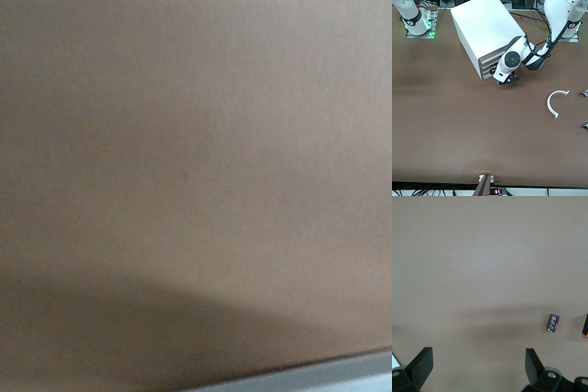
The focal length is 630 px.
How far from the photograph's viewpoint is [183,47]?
15.6cm

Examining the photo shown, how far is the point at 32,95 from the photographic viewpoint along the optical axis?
160 mm

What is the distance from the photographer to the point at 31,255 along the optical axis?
0.582ft

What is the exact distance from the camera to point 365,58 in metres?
0.158

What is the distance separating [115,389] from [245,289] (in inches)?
2.17

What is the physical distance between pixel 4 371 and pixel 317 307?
0.100 meters

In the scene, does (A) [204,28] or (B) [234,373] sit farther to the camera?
(B) [234,373]

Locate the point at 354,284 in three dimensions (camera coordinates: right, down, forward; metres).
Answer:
(0.046, 0.026, 0.183)

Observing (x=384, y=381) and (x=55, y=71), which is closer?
(x=55, y=71)

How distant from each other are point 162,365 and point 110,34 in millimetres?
101

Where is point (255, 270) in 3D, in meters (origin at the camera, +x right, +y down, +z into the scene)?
(0.017, 0.022, 0.181)

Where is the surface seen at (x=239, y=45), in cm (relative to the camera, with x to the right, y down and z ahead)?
(1.0, -3.6, 15.6)

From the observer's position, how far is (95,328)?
0.614 ft

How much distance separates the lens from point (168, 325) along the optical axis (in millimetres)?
188

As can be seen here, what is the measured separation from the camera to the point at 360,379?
0.599 feet

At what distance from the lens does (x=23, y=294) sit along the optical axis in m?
0.182

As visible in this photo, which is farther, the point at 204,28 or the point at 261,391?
the point at 261,391

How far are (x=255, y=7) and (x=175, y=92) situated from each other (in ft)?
0.092

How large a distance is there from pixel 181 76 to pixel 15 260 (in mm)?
71

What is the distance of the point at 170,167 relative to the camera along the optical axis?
168mm

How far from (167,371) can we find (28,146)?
0.083m
